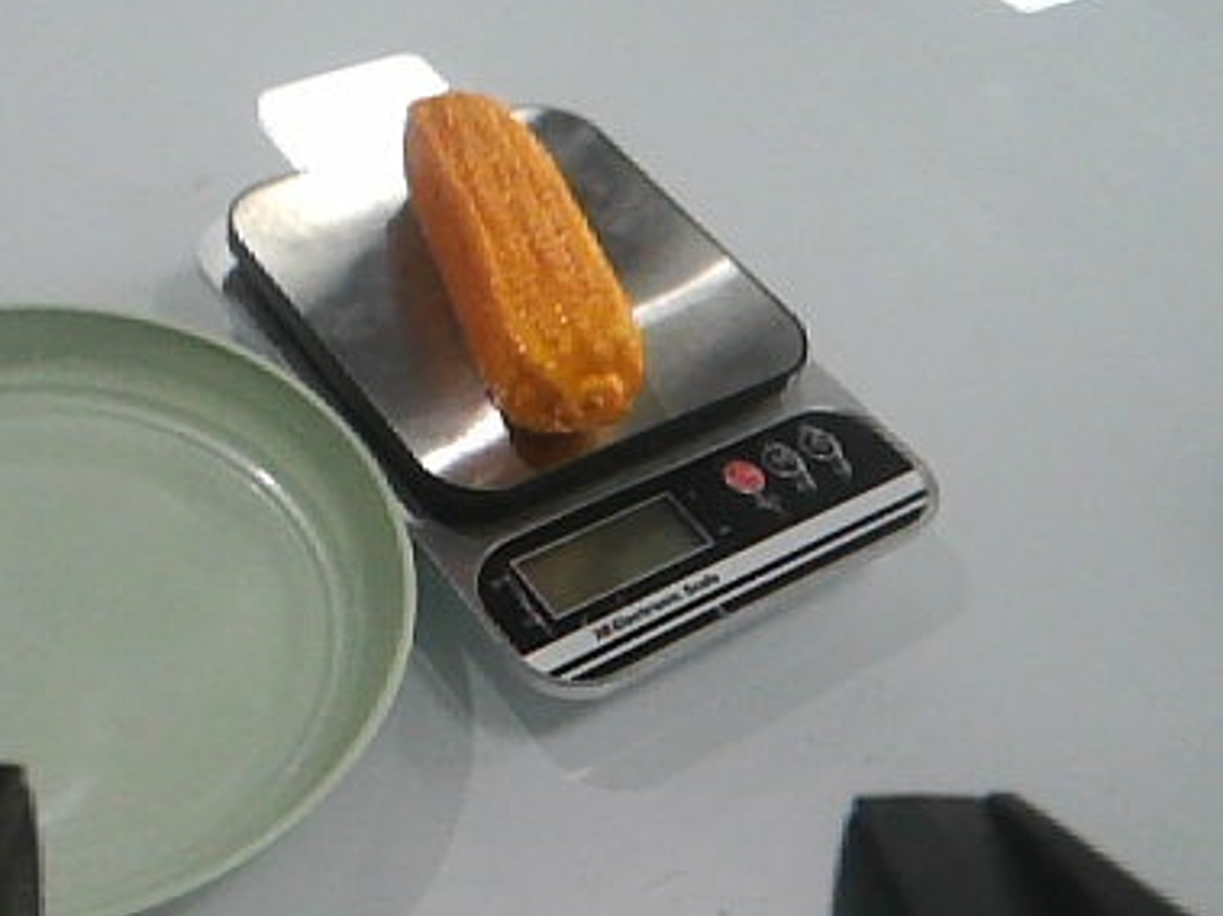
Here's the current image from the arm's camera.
(1) Suppose a robot drags the plate at (75, 546) a little to the right. Relative to the image, is that toward the centre or away from the centre?
Solution: toward the centre
(2) Compared with panning right, does panning the camera left carry less or more chance of the plate at (75, 546) blocking the middle of the view?
Solution: more
